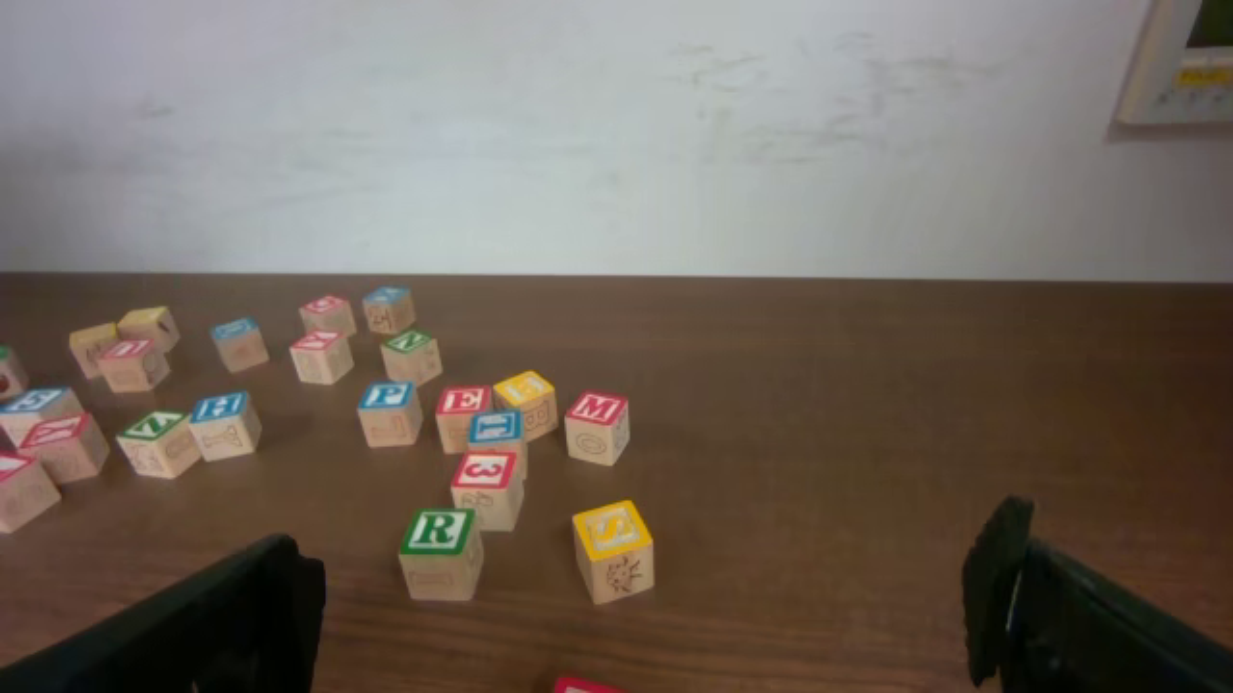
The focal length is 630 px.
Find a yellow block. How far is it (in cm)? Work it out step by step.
Location: (613, 532)
Opposite edges: (582, 538), (643, 521)
Apparent size = sqrt((643 - 582)**2 + (538 - 521)**2) = 63 px
Actual size ~ 3.0 cm
Depth = focal length * actual size / apparent size = 630 * 3.0 / 63 = 30.0 cm
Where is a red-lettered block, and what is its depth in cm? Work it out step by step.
Location: (66, 443)
Opposite edges: (57, 420), (71, 480)
Apparent size = sqrt((71 - 57)**2 + (480 - 420)**2) = 62 px
Actual size ~ 3.9 cm
Depth = focal length * actual size / apparent size = 630 * 3.9 / 62 = 39.6 cm
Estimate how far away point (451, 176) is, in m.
0.61
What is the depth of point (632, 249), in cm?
62.3
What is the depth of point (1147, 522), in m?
0.32
